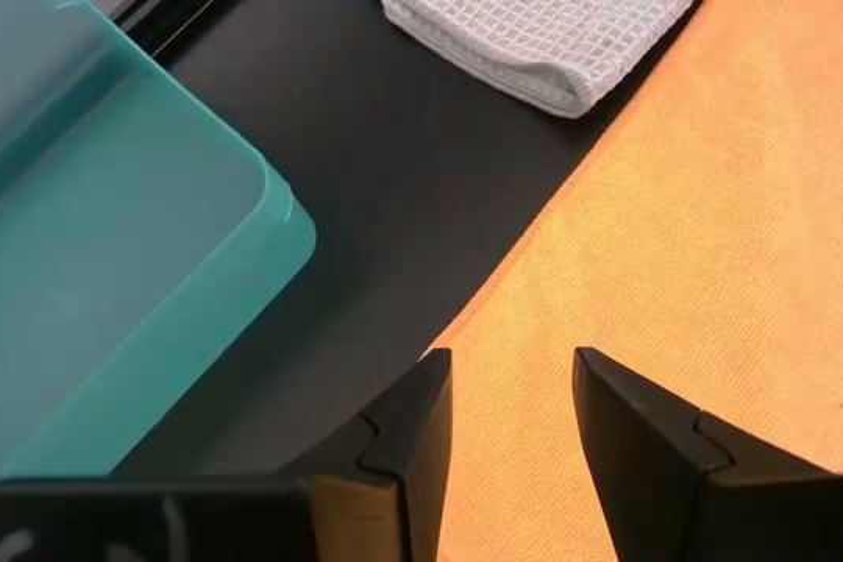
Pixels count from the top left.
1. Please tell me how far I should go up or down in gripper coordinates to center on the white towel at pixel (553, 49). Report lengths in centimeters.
up by 8.0
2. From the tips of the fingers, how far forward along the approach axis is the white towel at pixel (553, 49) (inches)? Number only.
6.7
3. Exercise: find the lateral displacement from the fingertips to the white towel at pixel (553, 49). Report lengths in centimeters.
right by 3.0
